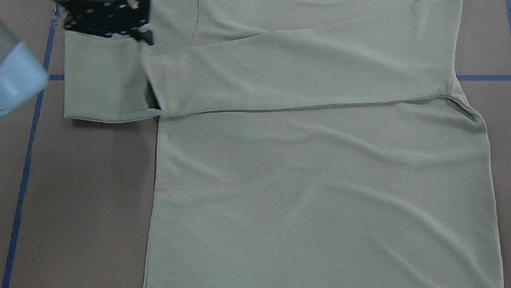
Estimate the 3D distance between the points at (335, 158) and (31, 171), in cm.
47.3
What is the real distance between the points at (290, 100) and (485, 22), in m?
0.376
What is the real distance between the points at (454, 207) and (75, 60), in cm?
65.9
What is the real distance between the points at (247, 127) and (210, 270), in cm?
22.9
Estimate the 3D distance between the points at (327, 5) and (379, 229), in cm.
40.3
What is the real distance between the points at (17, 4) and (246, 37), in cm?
41.1
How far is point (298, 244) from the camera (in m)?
0.797
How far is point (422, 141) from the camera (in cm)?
85.9
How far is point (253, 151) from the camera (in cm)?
85.1
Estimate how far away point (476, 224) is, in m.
0.811
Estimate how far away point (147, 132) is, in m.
0.862
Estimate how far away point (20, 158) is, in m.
0.845
